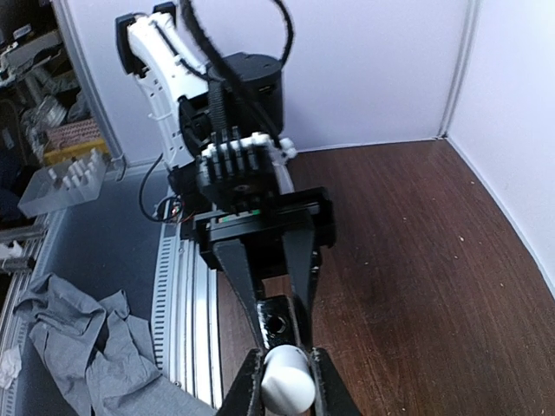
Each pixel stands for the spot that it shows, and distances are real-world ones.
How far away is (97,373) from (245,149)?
18.06 inches

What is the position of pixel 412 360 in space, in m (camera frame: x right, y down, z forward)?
(0.216, 0.255, 0.409)

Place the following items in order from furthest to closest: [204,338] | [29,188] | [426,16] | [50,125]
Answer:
1. [50,125]
2. [29,188]
3. [426,16]
4. [204,338]

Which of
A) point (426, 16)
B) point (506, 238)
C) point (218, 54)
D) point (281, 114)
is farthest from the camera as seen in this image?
point (426, 16)

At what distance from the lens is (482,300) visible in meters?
0.461

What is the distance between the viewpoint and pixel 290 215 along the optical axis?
19.2 centimetres

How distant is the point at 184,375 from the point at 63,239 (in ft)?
1.610

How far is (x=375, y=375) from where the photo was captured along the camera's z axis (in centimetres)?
40.0

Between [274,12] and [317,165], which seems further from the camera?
[317,165]

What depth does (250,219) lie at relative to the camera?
7.58 inches

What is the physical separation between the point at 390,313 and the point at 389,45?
0.630 metres

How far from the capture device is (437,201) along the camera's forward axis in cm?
64.1

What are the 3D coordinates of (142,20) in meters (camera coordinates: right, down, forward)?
(-0.195, -0.261, 0.324)

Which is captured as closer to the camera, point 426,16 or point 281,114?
point 281,114

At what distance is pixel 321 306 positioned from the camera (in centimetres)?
49.2

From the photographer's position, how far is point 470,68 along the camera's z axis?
65.9 cm

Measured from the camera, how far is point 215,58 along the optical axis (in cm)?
11.4

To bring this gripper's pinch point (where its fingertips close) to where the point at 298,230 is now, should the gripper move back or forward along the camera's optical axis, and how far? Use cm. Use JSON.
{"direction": "forward", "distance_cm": 9.2}

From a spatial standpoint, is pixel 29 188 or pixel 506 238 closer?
pixel 506 238

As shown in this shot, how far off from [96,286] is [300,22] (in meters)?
0.732

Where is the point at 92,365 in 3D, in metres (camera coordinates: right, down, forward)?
(-0.312, 0.262, 0.366)

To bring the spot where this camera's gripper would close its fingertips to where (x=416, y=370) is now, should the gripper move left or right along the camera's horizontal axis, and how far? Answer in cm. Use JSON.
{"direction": "right", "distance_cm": 21.9}

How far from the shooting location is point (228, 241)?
18.5 cm

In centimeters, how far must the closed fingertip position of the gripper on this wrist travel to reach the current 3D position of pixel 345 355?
39.9

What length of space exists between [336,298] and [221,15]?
62.5 centimetres

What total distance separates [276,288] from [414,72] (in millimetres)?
668

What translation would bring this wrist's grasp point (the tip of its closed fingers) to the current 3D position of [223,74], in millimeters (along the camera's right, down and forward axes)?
(-27, -113, 27)
